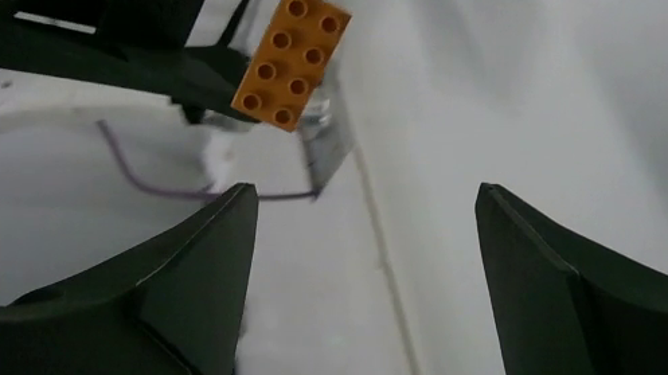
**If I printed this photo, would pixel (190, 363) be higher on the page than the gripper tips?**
no

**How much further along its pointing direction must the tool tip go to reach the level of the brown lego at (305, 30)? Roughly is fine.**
11 cm

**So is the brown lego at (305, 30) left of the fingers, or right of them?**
left

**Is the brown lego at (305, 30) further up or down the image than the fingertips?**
up

